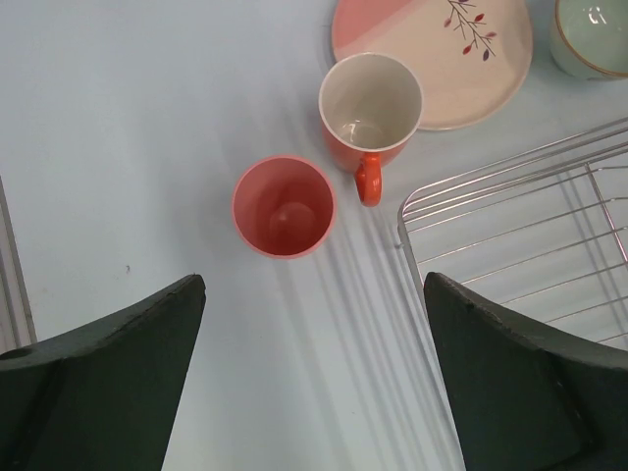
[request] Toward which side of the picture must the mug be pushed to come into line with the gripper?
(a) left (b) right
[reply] (a)
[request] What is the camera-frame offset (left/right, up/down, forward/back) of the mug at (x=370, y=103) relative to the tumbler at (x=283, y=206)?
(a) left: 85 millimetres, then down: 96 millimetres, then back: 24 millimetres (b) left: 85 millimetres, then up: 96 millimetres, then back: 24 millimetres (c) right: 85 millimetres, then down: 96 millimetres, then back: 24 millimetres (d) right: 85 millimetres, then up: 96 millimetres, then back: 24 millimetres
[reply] (d)
